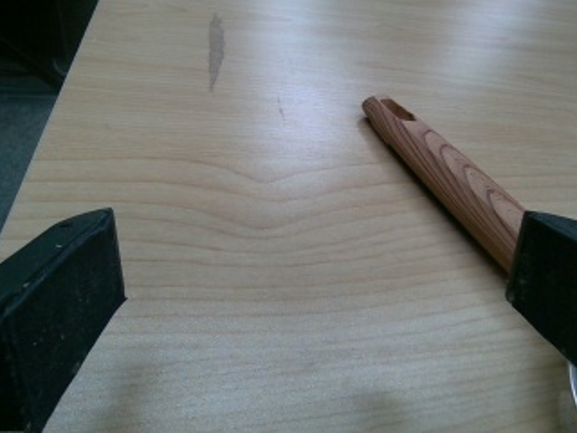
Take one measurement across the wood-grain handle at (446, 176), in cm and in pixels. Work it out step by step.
Physical size ≈ 1.9 cm
Endpoints: (432, 190), (466, 158)
Apparent size = sqrt((466 - 432)^2 + (190 - 158)^2) = 47 px
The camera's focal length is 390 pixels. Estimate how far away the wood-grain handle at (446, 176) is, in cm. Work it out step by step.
Depth = focal length * physical size / apparent size = 390 * 1.9 / 47 = 15.8 cm
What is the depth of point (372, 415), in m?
0.110
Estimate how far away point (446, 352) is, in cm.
12.5
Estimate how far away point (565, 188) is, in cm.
18.9
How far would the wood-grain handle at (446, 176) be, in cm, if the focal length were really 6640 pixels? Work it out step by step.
Depth = focal length * physical size / apparent size = 6640 * 1.9 / 47 = 268.4 cm
